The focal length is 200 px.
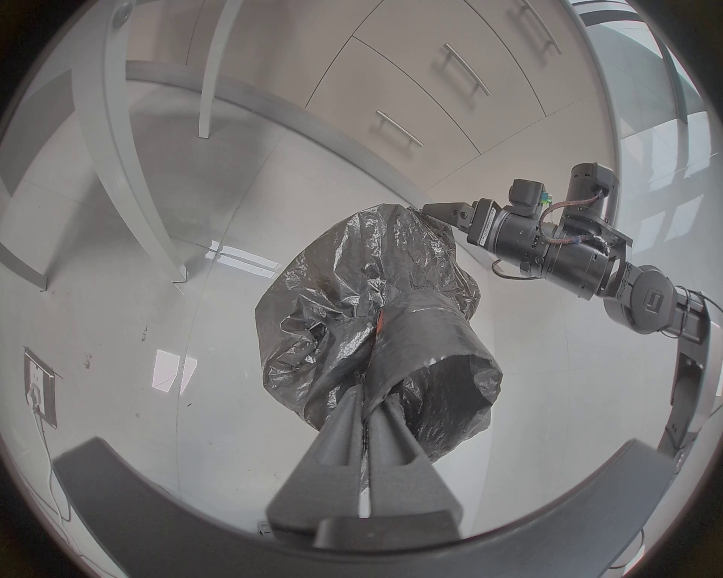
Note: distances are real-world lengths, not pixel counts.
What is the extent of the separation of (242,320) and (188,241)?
18.5cm

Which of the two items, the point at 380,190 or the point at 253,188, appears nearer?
the point at 253,188

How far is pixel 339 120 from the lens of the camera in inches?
16.36

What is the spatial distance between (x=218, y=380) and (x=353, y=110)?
661 mm

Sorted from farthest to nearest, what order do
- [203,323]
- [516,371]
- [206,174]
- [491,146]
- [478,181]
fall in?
[516,371], [478,181], [491,146], [206,174], [203,323]

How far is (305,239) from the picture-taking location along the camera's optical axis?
0.43 meters

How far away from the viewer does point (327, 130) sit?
476 mm

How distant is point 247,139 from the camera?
0.40m

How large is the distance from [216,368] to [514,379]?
119.6cm

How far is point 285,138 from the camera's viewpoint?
46.8cm

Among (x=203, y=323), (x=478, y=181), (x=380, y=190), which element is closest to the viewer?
(x=203, y=323)

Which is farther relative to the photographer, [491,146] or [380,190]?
[380,190]

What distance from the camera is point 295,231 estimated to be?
0.42m

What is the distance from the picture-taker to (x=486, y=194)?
1.854 ft

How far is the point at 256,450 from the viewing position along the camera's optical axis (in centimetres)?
25.7

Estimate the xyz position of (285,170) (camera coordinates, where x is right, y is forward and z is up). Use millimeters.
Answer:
(-198, 445, 312)

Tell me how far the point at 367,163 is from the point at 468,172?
33.3 centimetres

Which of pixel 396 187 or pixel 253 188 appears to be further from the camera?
pixel 396 187

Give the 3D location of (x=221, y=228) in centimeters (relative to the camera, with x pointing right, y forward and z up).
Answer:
(-27.8, 32.7, 12.0)

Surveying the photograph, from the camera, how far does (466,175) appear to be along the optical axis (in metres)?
0.52

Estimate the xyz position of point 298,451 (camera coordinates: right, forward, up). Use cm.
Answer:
(-12.2, 29.8, -31.8)

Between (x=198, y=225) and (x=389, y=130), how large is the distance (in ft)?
1.69

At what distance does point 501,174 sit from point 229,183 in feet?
2.49
